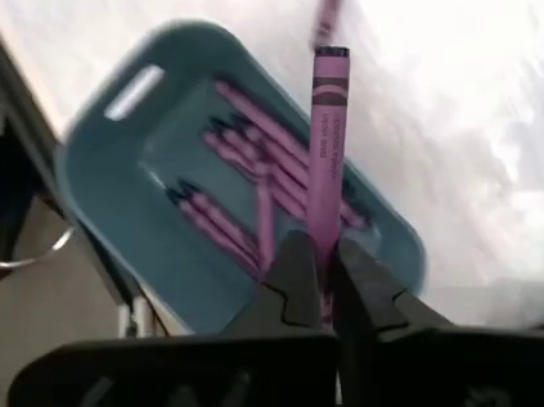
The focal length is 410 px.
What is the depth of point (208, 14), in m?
0.22
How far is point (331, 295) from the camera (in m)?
0.09
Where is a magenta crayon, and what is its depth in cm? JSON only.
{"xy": [197, 197], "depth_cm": 22.8}
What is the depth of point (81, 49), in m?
0.24
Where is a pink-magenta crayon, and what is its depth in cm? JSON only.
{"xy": [332, 60], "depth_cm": 9.1}
